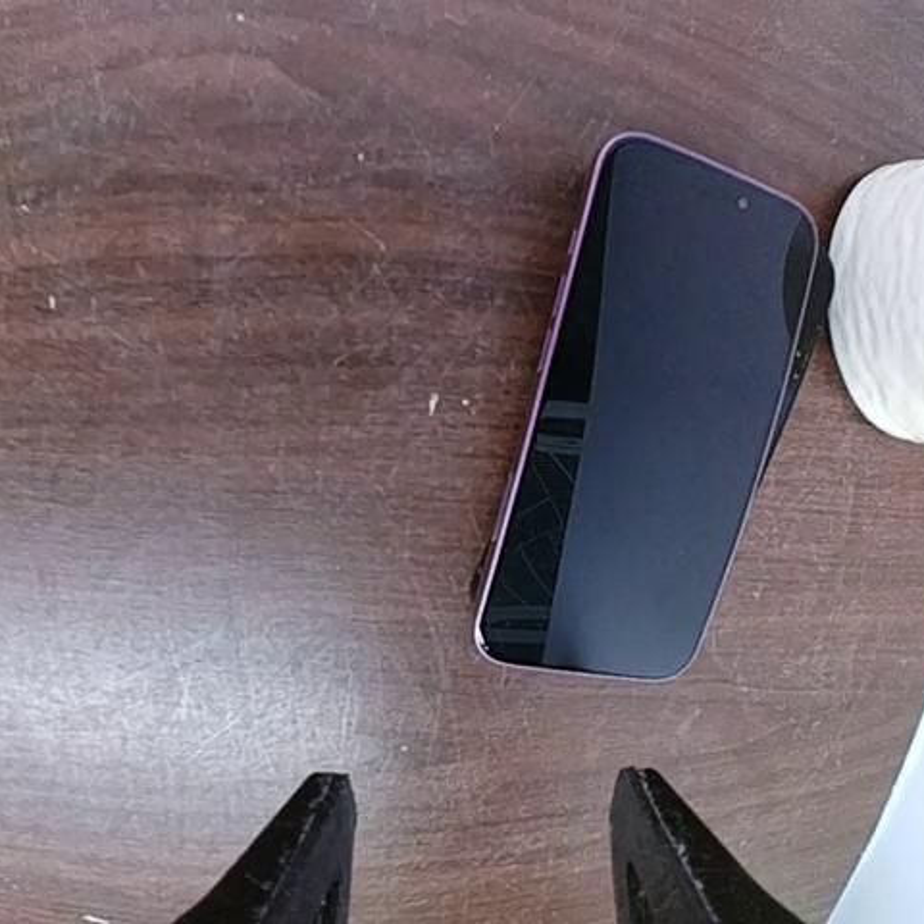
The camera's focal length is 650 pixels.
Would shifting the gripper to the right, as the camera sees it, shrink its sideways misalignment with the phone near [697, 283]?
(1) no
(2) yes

2

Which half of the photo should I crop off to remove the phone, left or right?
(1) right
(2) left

1

